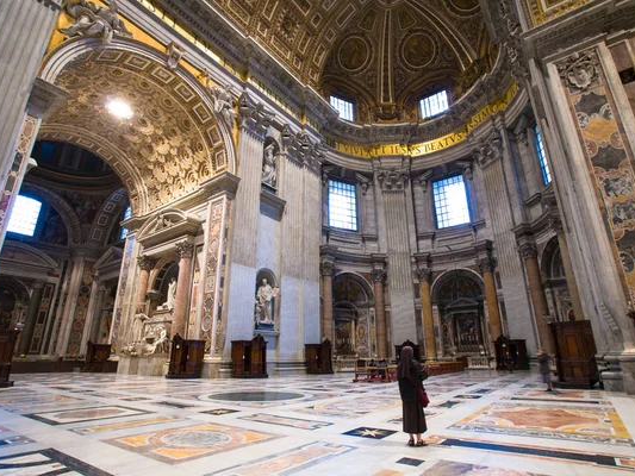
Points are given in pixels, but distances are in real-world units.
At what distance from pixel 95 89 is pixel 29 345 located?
45.6 ft

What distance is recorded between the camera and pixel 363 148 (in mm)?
20587

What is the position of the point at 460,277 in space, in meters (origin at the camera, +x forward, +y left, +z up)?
(17.99, -7.05, -1.96)

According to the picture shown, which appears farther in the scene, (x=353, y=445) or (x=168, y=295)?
(x=168, y=295)

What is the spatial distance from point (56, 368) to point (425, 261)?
60.0ft

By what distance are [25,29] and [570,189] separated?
11401 millimetres

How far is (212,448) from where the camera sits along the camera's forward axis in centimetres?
266

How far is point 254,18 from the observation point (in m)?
14.5

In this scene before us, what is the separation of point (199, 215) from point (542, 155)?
43.8 feet

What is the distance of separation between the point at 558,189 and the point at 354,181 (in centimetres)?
1195

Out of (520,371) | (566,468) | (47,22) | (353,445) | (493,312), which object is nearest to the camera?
(566,468)

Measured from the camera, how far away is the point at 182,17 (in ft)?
40.4

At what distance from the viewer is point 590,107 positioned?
7220 mm

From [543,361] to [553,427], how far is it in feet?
13.0

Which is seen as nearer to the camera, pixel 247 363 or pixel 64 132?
pixel 247 363

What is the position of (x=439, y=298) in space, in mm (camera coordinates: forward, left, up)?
(18162, -6041, -2985)

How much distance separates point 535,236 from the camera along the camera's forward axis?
1447 centimetres

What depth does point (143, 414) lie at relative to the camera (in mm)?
4092

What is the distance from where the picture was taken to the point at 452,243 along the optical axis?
18.1m

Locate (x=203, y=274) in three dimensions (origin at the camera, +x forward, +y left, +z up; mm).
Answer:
(11956, 3697, -1175)

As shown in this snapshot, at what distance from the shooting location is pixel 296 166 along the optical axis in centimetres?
1571

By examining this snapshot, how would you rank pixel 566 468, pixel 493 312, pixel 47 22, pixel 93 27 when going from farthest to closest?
pixel 493 312 > pixel 93 27 > pixel 47 22 > pixel 566 468
